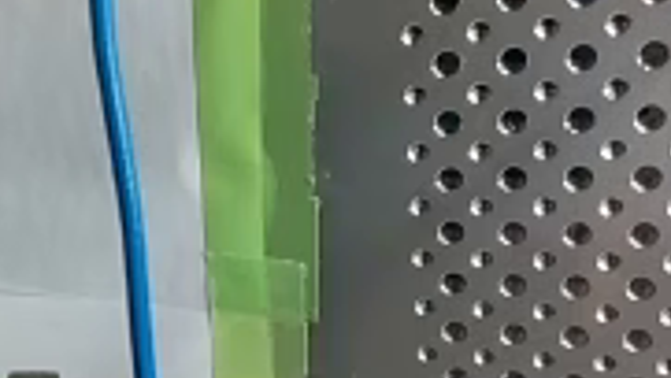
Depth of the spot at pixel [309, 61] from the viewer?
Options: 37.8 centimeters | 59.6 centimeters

37.8 centimeters

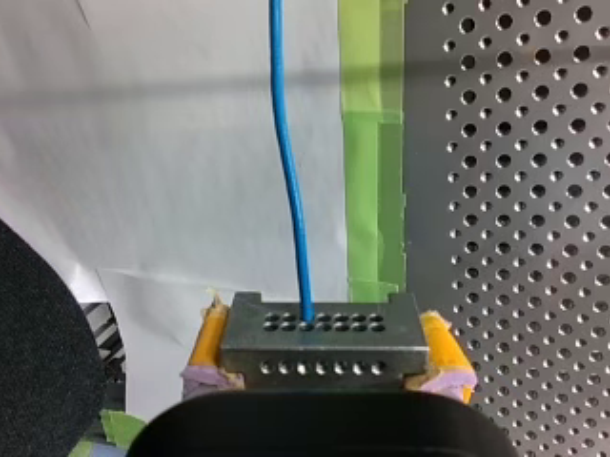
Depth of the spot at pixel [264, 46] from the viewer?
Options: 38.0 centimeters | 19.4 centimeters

38.0 centimeters

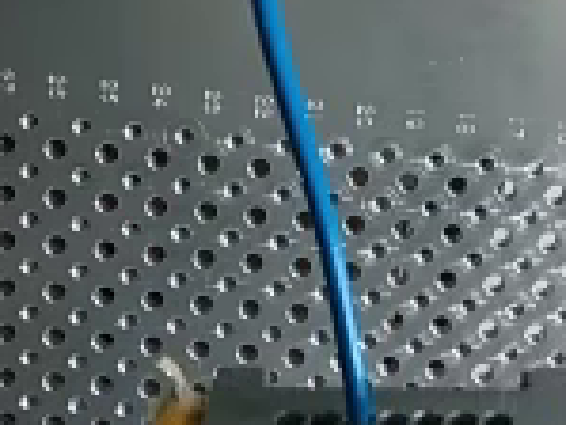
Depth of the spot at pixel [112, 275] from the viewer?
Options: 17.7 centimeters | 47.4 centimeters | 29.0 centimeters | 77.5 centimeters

47.4 centimeters

